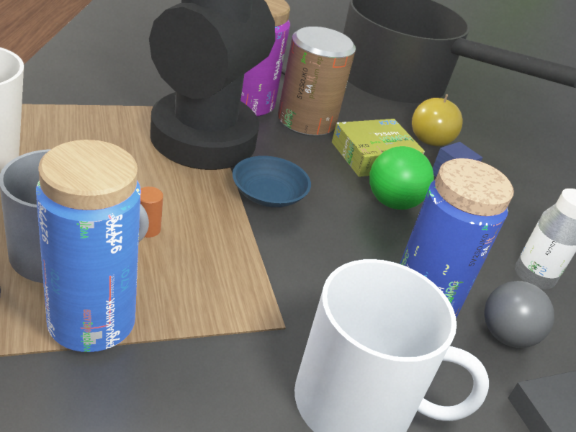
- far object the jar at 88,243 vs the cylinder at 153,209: The cylinder
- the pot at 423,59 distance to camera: 85 cm
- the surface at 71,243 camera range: 41 cm
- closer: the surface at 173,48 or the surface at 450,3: The surface at 173,48
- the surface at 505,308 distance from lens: 54 cm
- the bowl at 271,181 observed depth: 68 cm
